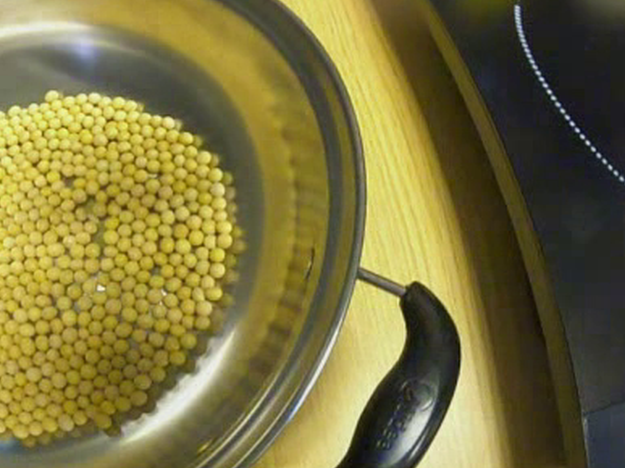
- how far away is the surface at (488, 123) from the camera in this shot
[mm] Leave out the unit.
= 198
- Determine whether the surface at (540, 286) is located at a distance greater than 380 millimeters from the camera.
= No.
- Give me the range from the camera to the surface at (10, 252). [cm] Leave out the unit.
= 19.2
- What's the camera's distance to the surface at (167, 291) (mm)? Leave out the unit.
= 192
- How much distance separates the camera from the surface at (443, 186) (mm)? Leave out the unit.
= 236
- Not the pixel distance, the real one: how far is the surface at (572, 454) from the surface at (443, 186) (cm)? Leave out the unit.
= 14.3
